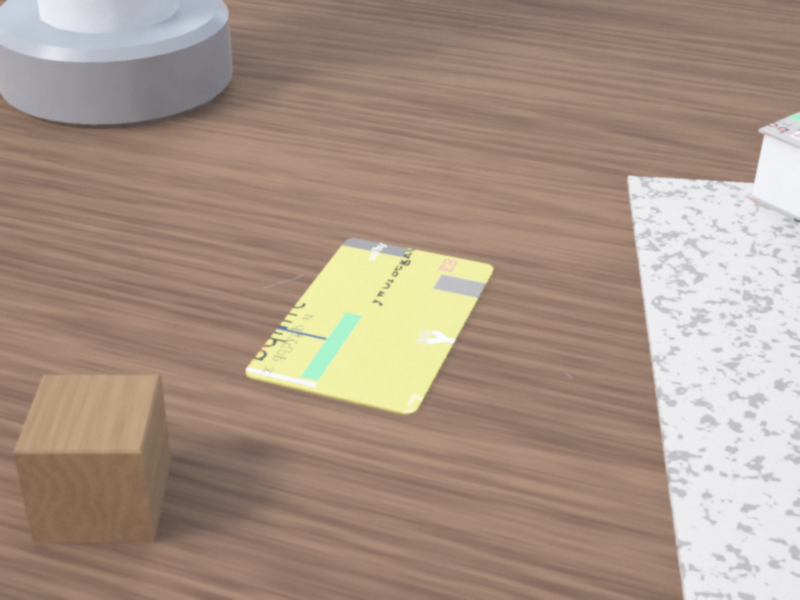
Q: So how far away from us is the cube seen at (94,458) in this picture? A rough figure will do.
A: About 0.28 m.
Q: The spot at (62,40): how much farther than the card seen at (374,326)? A rough figure will do.
A: The gap is 0.11 m.
Q: In the actual world, the cube seen at (94,458) is how far from the card seen at (374,326)? A rough figure will do.
A: I get 0.12 m.
Q: depth of the spot at (778,78)
A rough figure will do.
A: 0.55 m or so.
Q: What distance is the spot at (116,45) from the camera at? A rough figure will do.
A: 0.48 m.
Q: Which is closer: the spot at (506,232), the spot at (635,32)?
A: The spot at (506,232), I think.
Q: What's the depth of the spot at (351,372) in this frame? A rough figure will do.
A: About 0.35 m from the camera.
